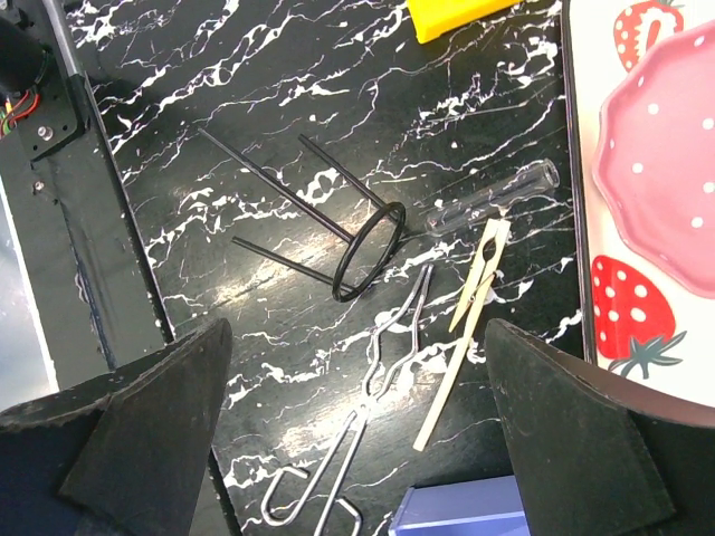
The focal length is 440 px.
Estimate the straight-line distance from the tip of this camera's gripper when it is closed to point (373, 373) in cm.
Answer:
19.8

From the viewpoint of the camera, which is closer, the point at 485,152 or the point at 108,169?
the point at 485,152

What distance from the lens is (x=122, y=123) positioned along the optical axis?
17.12 inches

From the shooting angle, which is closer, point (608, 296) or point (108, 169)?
point (608, 296)

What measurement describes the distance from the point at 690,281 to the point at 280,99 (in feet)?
1.13

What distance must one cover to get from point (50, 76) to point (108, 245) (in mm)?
200

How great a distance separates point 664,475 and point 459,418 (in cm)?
27.1

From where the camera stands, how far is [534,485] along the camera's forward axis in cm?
10.7

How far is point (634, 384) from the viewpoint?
8.8 cm

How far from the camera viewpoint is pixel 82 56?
46.1cm

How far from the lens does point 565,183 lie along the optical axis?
32.4 centimetres

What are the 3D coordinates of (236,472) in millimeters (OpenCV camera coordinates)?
(-103, 164, 355)

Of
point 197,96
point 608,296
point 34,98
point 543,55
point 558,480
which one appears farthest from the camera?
point 34,98

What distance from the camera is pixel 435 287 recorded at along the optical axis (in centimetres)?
33.7

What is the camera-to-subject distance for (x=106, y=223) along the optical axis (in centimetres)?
41.9

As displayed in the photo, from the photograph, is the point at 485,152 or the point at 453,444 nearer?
the point at 453,444

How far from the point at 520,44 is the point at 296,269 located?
10.07 inches

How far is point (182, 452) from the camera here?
0.352 feet

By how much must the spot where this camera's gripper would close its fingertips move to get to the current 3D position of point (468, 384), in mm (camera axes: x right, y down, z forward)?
(80, 63, 172)

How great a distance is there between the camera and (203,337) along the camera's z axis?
123 millimetres

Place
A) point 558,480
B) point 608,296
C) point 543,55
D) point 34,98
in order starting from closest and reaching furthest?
point 558,480 < point 608,296 < point 543,55 < point 34,98

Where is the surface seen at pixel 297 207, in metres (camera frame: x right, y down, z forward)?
(-0.055, -0.056, 0.375)

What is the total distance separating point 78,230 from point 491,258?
389 millimetres

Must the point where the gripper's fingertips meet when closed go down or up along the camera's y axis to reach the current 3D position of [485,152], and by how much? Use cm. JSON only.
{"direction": "up", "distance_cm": 11.4}

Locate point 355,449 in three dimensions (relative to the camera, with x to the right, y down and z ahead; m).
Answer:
(-0.005, 0.135, 0.334)

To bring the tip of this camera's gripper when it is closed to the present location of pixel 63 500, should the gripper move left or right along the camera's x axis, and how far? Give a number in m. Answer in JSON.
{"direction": "left", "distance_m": 0.043}

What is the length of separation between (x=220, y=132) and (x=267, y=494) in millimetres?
317
